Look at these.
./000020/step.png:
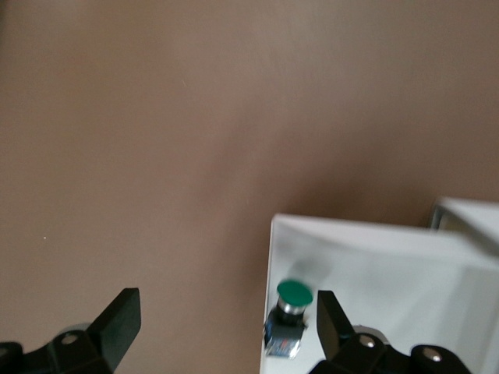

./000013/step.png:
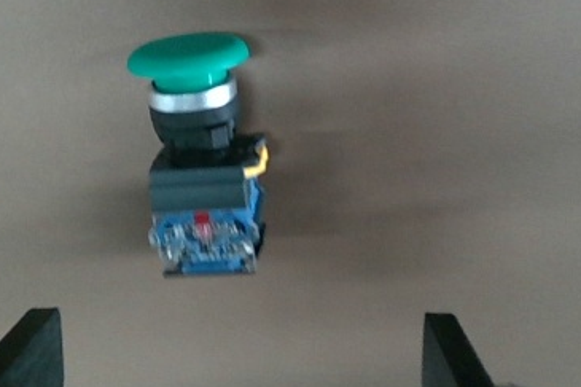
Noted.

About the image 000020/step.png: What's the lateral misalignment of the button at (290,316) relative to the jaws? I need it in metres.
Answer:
Probably 0.053 m right.
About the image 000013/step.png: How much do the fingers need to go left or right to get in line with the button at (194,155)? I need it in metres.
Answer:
0.020 m left, more or less.
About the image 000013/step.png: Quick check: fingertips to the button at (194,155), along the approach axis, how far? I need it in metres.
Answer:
Roughly 0.046 m ahead of the tips.
